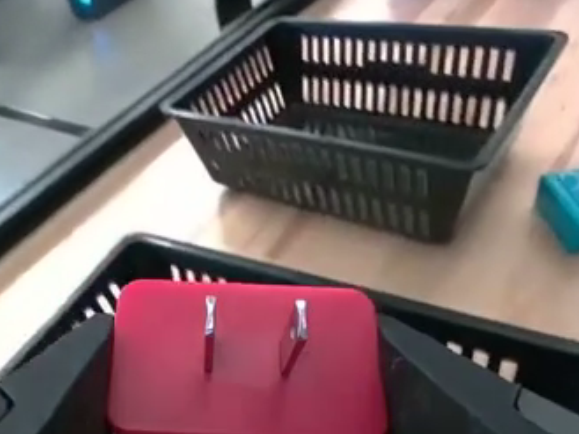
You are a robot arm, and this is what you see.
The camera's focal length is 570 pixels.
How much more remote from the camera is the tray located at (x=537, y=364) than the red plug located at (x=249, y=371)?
2.7 inches, approximately.

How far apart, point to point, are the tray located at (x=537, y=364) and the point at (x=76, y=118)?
Looks like 97.5 inches.

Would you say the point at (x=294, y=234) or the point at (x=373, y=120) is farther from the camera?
The farther one is the point at (x=373, y=120).

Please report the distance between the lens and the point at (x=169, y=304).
Around 3.7 inches.

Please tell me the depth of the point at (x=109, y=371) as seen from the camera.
Its depth is about 3.5 inches.

